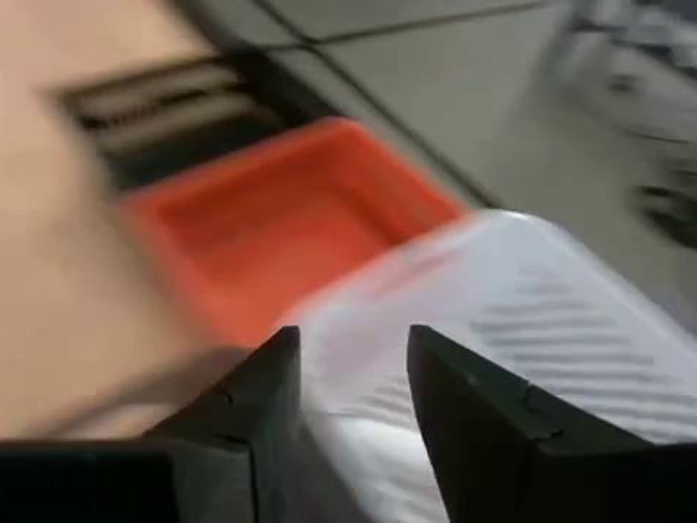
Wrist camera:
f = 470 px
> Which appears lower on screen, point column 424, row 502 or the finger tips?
Point column 424, row 502.
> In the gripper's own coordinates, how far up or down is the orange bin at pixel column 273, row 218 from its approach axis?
2.2 centimeters down.
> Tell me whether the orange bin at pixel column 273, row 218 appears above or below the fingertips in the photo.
Above.
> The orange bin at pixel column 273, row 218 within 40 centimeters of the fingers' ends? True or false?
True.
